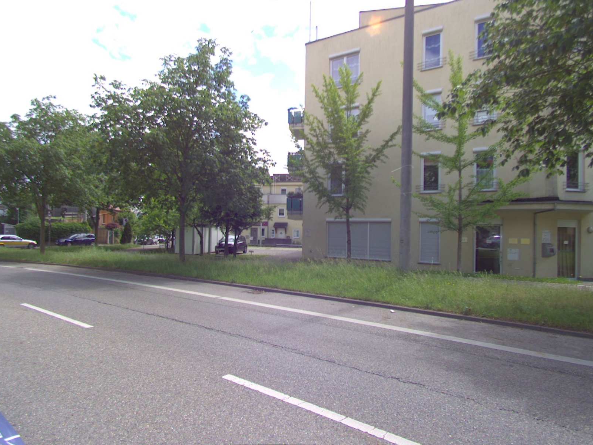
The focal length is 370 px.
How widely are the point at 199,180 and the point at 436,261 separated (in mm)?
11505

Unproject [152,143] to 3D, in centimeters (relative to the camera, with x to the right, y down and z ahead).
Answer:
(-459, -245, 1154)

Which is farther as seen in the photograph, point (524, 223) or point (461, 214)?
point (524, 223)

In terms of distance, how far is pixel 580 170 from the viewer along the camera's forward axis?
16.3m

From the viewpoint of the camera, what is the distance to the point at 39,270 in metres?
14.8

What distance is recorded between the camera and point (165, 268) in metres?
13.4

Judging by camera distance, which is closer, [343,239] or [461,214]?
[461,214]

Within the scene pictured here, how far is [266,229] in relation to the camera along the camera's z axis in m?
51.3

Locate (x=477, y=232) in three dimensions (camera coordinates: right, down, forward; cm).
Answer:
(800, 42, 1687)

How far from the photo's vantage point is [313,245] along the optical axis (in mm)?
20723

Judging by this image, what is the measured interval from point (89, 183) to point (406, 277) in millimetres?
19475

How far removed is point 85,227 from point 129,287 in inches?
1453

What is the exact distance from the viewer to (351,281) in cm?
988

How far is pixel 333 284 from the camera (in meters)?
9.92

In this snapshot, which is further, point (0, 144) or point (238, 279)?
point (0, 144)

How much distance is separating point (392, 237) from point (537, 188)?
20.4ft

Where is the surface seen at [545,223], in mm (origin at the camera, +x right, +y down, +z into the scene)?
(10209, 19, 15817)

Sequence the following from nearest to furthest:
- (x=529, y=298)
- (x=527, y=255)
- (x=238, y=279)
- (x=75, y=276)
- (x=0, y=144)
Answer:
(x=529, y=298)
(x=238, y=279)
(x=75, y=276)
(x=527, y=255)
(x=0, y=144)

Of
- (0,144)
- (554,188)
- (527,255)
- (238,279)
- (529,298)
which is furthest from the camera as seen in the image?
(0,144)

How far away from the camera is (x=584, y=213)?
16236mm

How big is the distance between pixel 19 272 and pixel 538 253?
68.0 ft

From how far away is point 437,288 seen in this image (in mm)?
8708

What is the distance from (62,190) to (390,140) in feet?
57.3
